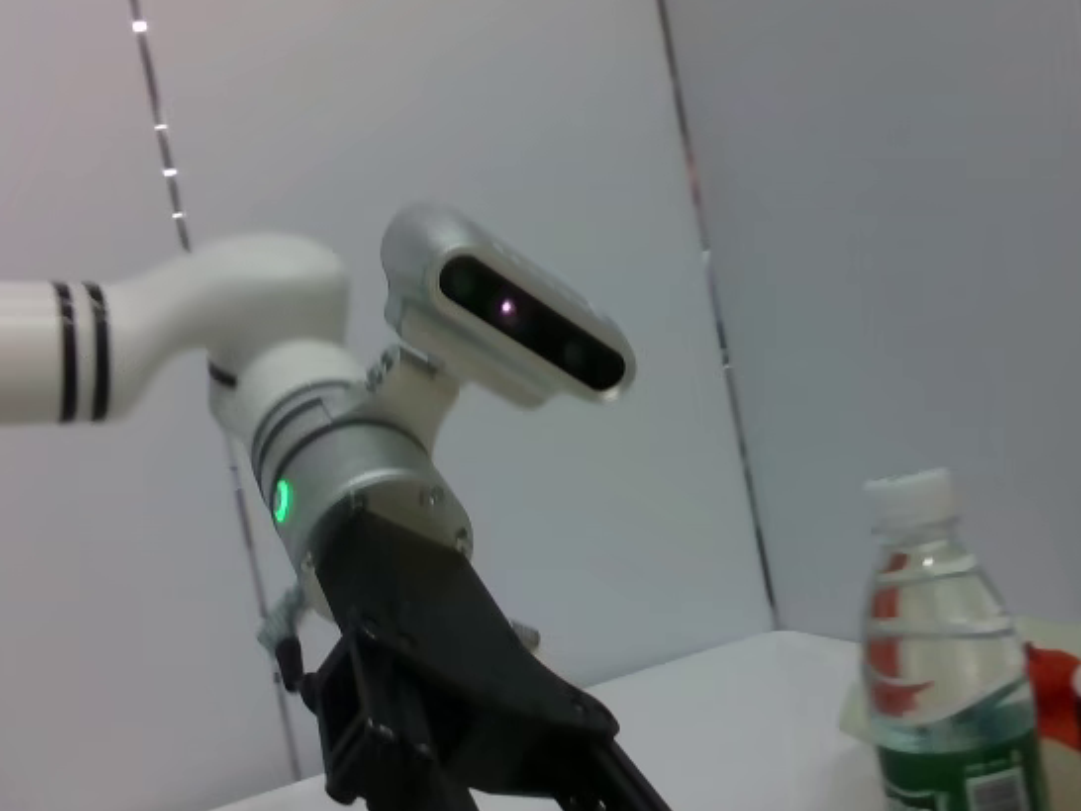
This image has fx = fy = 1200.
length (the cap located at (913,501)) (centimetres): 3
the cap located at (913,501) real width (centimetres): 2
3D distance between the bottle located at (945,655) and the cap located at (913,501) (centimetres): 6
